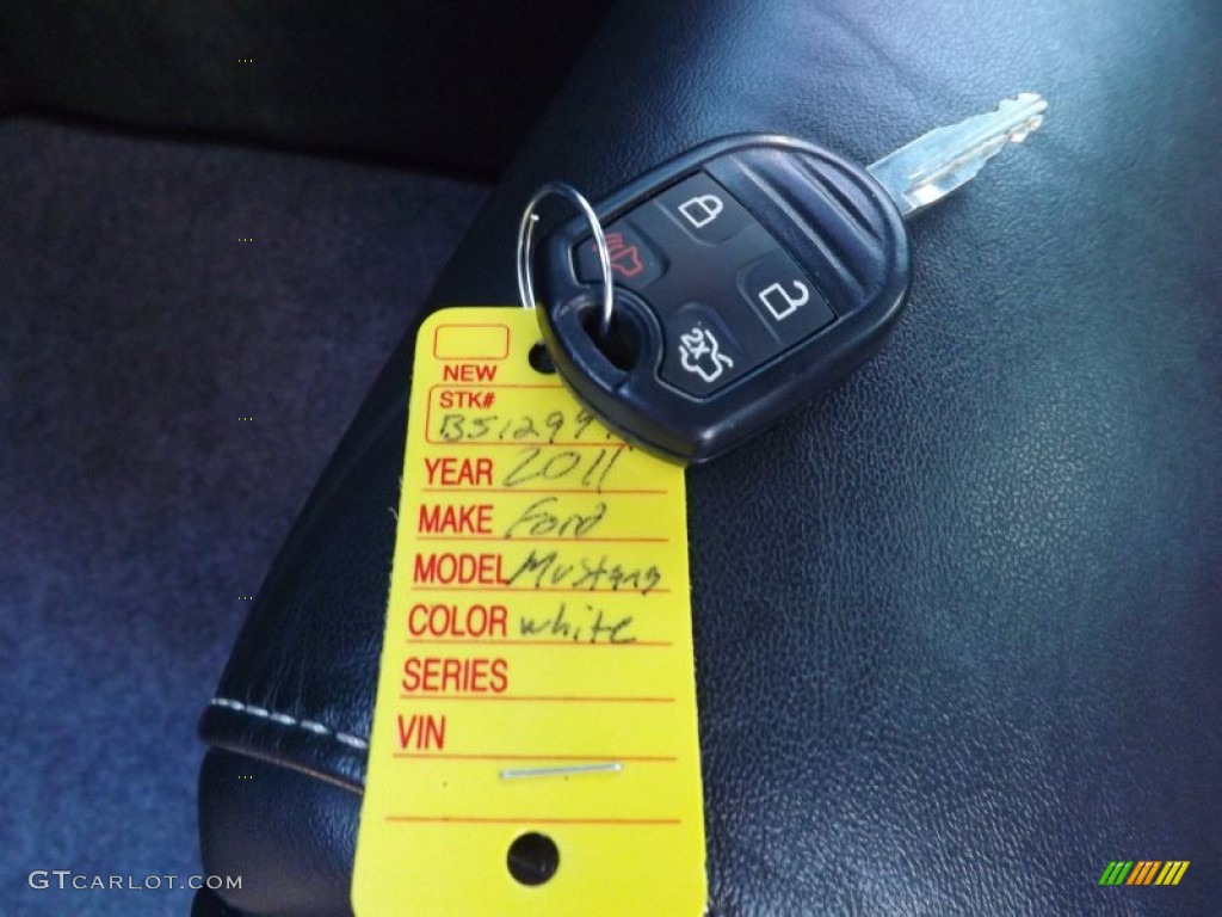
What is the true 3D distance from the metal key blade at (955, 153) to the key ring at (529, 247)?
About 6.6cm

Does a 2cm opening suffice to grasp the metal key blade at (955, 153) across its width? Return a boolean.
True

how long the key ring at (529, 247) is?
About 2.2cm

